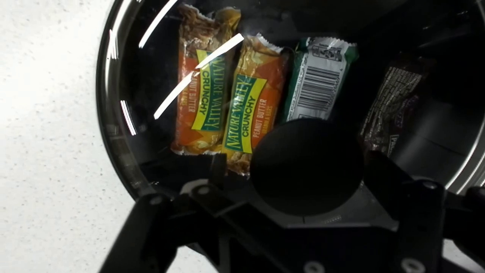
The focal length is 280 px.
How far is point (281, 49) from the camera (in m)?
0.199
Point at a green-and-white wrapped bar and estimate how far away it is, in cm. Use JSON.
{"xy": [319, 81], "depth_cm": 20.2}
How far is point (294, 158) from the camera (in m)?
0.142
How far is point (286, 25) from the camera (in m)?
0.220
